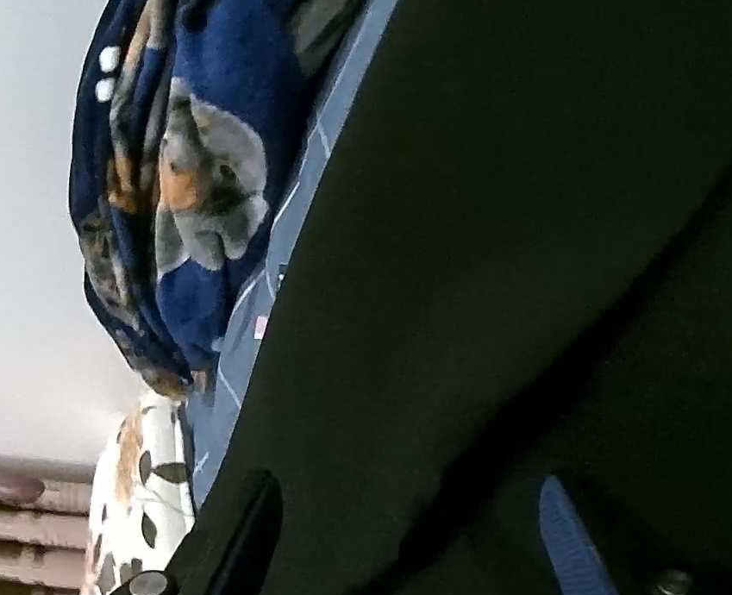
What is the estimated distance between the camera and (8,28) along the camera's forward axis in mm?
422

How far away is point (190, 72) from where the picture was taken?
33.4 cm

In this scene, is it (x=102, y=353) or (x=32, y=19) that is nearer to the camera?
(x=32, y=19)

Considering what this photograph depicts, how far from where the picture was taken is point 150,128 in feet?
1.360

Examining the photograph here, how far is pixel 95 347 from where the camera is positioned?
2.675ft

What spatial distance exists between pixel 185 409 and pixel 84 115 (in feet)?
1.652

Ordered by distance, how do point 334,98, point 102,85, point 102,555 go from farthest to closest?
point 102,555, point 102,85, point 334,98

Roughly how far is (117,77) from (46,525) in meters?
1.003

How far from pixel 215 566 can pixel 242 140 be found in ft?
1.082

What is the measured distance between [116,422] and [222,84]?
87.4 cm

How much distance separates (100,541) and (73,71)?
759 millimetres

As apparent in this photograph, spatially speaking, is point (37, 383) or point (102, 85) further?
point (37, 383)

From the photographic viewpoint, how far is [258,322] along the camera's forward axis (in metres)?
0.420

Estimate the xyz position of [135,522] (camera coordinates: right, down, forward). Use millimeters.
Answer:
(-360, 334, 708)

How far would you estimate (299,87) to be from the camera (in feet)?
1.142

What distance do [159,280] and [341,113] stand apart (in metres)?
0.252

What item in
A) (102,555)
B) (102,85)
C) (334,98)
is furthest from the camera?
(102,555)

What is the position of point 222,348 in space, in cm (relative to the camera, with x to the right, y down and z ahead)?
(-13.7, 4.7, 49.4)

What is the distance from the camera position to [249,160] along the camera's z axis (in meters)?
0.374

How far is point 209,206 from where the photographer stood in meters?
0.393

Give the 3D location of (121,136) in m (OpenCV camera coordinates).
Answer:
(-0.211, -0.140, 0.408)

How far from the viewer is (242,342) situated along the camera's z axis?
1.499 feet
